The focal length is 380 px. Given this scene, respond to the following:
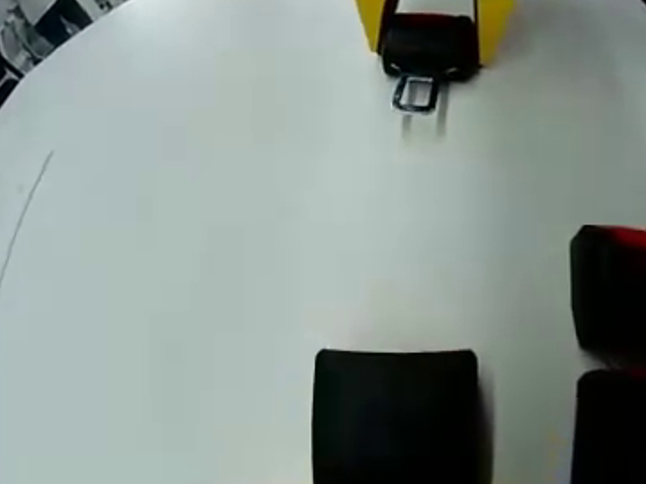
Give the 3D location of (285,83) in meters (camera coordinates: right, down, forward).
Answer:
(-0.028, -0.106, 0.239)

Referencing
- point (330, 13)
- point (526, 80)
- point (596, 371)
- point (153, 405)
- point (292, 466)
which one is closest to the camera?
point (596, 371)

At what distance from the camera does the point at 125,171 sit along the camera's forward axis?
0.25 metres

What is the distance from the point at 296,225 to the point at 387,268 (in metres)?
0.05

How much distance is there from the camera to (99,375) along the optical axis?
0.586ft

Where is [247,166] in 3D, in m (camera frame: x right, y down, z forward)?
(-0.043, -0.043, 0.210)

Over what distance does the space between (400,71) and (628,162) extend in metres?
0.13

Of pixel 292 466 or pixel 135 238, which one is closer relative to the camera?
pixel 292 466

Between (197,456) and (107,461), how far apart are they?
6.5 cm

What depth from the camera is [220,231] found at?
0.634 ft

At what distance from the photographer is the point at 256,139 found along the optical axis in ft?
0.72

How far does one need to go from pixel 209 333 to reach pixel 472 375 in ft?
0.39

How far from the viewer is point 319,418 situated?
0.341ft

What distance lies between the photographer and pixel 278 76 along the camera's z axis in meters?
0.25

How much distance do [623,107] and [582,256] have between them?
0.14 m

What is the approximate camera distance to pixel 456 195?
0.542ft

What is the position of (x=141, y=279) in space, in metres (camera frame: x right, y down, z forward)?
(-0.103, 0.017, 0.197)

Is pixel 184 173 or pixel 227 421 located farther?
pixel 184 173

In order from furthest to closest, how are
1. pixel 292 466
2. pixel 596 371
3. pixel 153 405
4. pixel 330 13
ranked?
1. pixel 330 13
2. pixel 153 405
3. pixel 292 466
4. pixel 596 371

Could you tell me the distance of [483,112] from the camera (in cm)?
18.5

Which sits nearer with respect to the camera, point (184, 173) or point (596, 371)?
point (596, 371)

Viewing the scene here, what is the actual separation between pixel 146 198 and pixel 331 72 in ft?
0.46

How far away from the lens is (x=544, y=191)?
0.15 m
